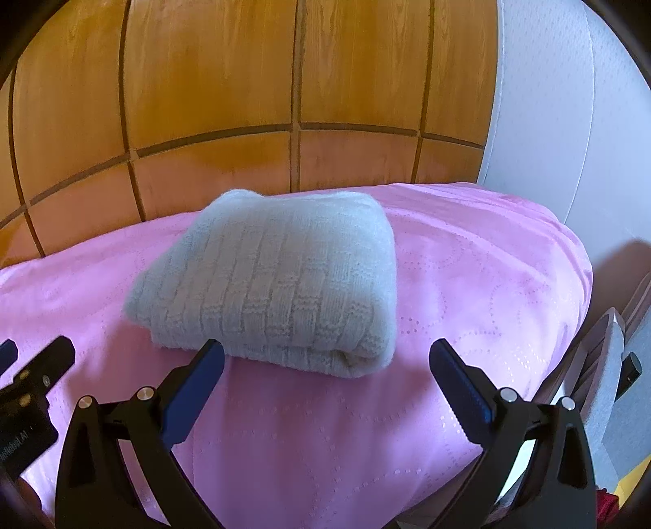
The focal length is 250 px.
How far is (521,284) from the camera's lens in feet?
0.808

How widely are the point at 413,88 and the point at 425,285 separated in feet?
1.539

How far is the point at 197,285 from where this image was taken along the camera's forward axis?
0.511ft

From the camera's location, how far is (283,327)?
0.138 m

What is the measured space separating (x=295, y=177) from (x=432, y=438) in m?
0.497

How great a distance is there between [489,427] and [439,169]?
2.317ft

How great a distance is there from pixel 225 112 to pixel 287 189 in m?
0.210

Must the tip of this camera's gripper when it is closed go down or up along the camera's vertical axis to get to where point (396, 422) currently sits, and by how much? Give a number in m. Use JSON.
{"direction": "down", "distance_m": 0.064}

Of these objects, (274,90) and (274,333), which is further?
(274,90)

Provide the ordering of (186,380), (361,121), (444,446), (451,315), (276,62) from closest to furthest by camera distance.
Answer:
1. (186,380)
2. (444,446)
3. (451,315)
4. (276,62)
5. (361,121)

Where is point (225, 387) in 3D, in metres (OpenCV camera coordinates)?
(-0.072, 0.082, 0.160)

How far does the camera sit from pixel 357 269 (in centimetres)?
15.9

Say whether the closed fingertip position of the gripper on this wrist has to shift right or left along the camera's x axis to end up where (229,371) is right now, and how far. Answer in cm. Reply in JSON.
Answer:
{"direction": "left", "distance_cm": 7.2}

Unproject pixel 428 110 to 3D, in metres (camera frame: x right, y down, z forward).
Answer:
(0.250, -0.392, 0.476)

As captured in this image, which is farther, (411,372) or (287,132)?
(287,132)

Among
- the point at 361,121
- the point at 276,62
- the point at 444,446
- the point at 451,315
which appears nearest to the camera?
the point at 444,446

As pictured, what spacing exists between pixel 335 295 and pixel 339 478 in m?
0.117

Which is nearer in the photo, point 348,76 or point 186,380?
point 186,380

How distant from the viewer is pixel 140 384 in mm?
169

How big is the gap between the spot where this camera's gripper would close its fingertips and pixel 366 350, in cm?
2.6

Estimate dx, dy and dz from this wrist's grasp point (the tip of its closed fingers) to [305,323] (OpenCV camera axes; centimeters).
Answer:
(-1.2, -0.9, 0.8)

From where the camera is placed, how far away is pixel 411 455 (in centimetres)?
12.6

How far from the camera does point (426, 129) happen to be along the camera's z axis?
51.2 cm

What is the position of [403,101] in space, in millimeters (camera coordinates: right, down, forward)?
(174, -379, 439)

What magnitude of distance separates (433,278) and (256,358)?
0.627 ft

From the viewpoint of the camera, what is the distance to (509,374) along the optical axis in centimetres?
16.2

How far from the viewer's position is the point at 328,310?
0.454 ft
